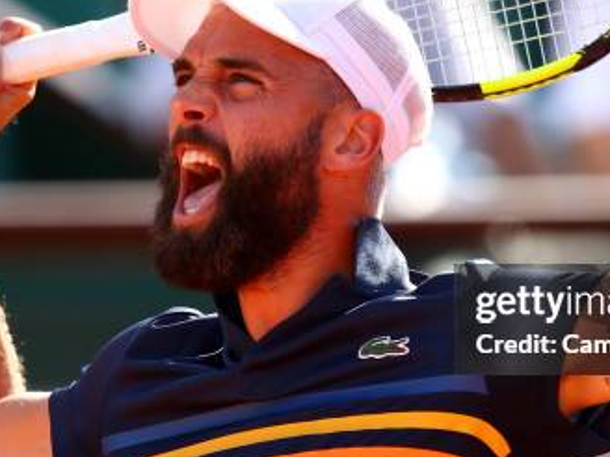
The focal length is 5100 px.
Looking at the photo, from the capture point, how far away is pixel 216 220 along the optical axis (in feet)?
20.4

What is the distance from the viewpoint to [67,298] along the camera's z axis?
11.0m

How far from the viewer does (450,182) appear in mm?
11802

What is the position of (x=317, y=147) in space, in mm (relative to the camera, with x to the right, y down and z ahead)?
(15, -101, 6359)

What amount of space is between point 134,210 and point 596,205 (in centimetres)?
103

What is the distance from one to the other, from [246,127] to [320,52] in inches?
5.6

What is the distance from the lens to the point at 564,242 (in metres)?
11.0

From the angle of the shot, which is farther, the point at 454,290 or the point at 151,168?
the point at 151,168

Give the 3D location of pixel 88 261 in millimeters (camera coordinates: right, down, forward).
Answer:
(-472, 71, 11100)

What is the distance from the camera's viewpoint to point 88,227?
1113 centimetres

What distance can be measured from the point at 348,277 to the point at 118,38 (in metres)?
0.69

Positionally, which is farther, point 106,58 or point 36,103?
point 36,103

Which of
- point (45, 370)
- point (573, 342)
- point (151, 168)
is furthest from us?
point (151, 168)

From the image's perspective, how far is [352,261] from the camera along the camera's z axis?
639 cm

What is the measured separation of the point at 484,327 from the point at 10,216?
515cm

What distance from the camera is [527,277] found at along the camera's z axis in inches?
243

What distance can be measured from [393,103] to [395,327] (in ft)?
1.32

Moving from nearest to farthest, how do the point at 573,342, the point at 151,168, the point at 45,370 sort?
the point at 573,342 → the point at 45,370 → the point at 151,168

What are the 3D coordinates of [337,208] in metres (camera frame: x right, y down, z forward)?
(0.04, -0.02, 6.41)

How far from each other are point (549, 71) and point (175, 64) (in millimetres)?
539

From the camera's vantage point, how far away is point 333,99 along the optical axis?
21.0 ft

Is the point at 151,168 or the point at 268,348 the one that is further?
the point at 151,168

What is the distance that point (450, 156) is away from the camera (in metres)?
12.2
